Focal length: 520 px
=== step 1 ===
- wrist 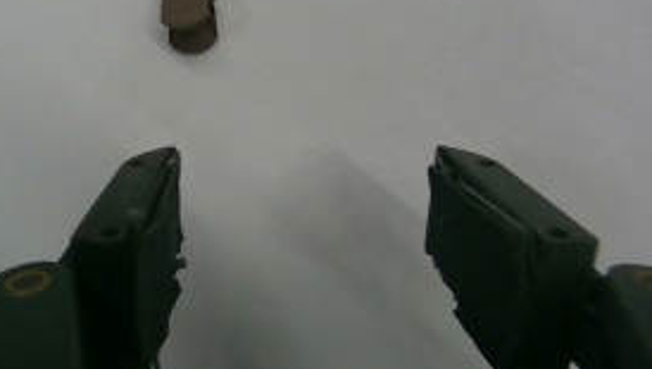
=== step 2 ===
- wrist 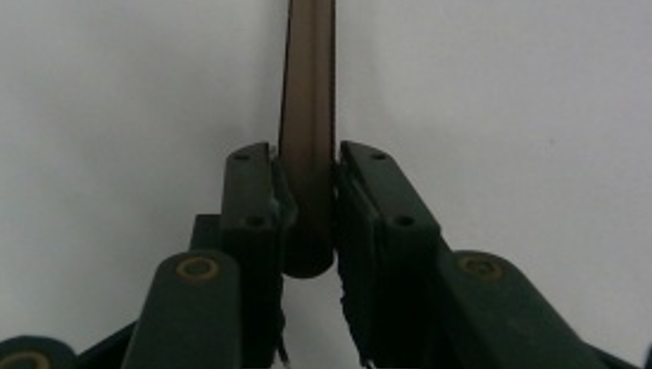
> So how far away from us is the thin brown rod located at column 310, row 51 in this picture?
3.5 inches
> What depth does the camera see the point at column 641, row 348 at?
5.5 inches
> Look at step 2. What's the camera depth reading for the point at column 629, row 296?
5.4 inches
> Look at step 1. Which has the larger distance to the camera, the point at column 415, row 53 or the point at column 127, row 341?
the point at column 415, row 53
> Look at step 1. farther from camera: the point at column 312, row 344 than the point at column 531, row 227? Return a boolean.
true
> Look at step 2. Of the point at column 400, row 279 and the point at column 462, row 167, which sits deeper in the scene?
the point at column 462, row 167
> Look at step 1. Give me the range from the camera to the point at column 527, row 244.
2.9 inches
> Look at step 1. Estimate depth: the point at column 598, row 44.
5.7 inches
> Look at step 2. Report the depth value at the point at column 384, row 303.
3.0 inches
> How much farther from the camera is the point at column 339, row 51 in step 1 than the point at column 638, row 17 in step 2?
0.8 inches
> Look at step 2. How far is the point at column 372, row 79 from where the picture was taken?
4.8 inches
